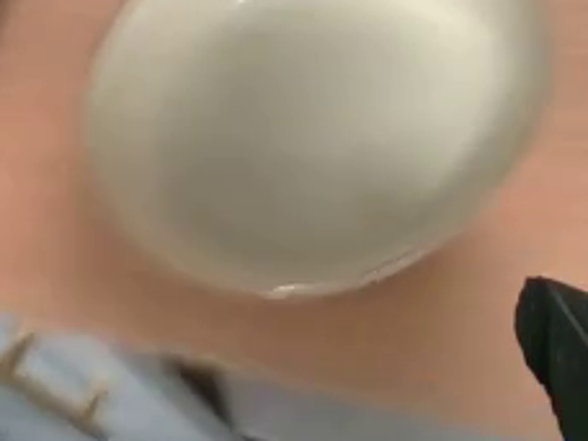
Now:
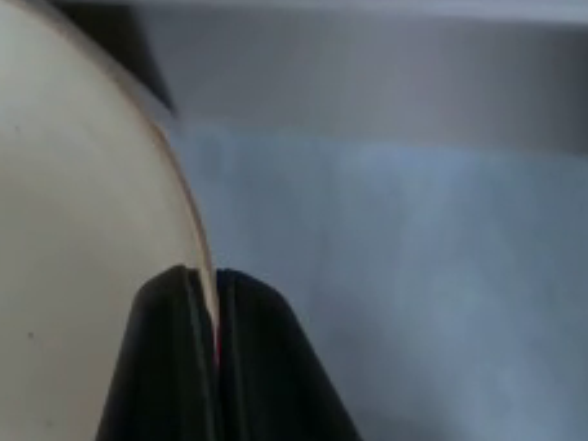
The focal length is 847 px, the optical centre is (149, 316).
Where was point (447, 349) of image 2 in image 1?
out of view
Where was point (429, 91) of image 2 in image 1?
out of view
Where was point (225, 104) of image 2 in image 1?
out of view
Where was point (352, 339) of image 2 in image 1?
out of view
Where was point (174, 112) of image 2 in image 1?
out of view
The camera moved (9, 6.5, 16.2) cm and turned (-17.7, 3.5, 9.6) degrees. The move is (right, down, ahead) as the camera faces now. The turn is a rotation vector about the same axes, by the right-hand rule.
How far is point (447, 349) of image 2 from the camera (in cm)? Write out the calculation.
Same point in image 1: out of view, so can't triangulate
Depth by eye ≈ 79.9 cm
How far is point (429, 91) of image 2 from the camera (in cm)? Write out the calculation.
Same point in image 1: out of view, so can't triangulate
Depth by eye ≈ 68.1 cm
